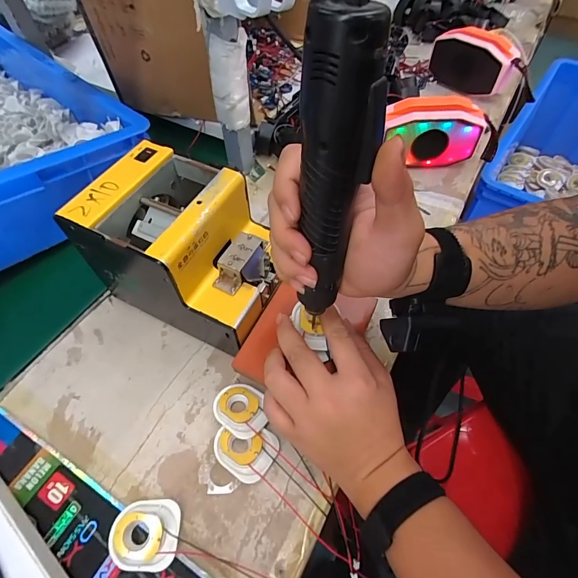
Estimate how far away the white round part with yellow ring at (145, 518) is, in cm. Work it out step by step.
Edges: (148, 499), (148, 572)
Actual span ≈ 6.2 cm
Span in pixels = 572 - 499 = 73 px
Focal length ≈ 350 px
Distance from the camera = focal length · actual span / span in pixels = 350 · 6.2 / 73 = 29.7 cm
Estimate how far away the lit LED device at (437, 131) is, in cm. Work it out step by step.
Edges: (385, 129), (489, 129)
Actual span ≈ 15.9 cm
Span in pixels = 489 - 385 = 104 px
Distance from the camera = focal length · actual span / span in pixels = 350 · 15.9 / 104 = 53.5 cm
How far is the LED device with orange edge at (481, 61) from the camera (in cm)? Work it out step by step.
Edges: (430, 60), (523, 60)
Actual span ≈ 17.2 cm
Span in pixels = 523 - 430 = 93 px
Distance from the camera = focal length · actual span / span in pixels = 350 · 17.2 / 93 = 64.7 cm
